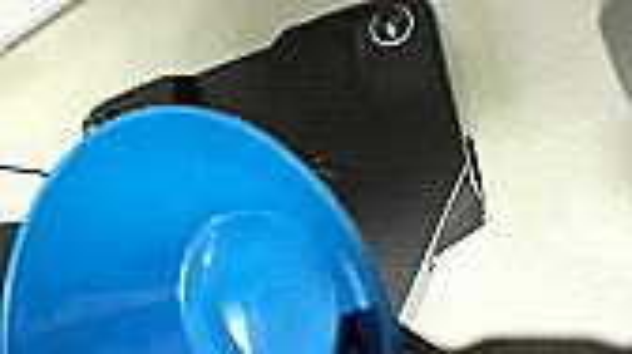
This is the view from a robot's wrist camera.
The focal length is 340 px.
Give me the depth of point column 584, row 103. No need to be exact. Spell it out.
Fifty-nine centimetres.

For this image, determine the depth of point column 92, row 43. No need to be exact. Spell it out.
One hundred two centimetres.

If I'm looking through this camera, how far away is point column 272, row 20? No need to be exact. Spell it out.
Eighty-one centimetres.

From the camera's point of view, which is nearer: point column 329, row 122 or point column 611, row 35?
Point column 329, row 122.

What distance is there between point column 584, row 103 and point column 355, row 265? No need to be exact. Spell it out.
Sixty-seven centimetres.

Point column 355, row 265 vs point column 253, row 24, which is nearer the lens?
Point column 355, row 265.

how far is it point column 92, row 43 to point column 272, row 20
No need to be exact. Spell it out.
Sixty-one centimetres.

